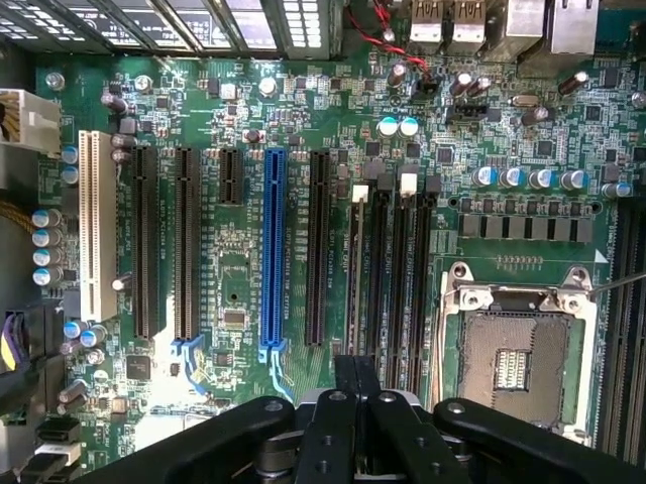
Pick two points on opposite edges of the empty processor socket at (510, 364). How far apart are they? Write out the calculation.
Actual size ≈ 4.9 cm
Edges: (461, 360), (563, 370)
Size in pixels = √((563 - 461)² + (370 - 360)²) = 102 px
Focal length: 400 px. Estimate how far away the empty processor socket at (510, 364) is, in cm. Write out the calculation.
Depth = focal length · actual size / size in pixels = 400 · 4.9 / 102 = 19.2 cm
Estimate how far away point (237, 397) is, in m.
0.20
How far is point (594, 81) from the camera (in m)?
0.18
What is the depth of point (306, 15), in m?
0.14
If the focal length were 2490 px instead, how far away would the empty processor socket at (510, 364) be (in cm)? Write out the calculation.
Depth = focal length · actual size / size in pixels = 2490 · 4.9 / 102 = 119.6 cm
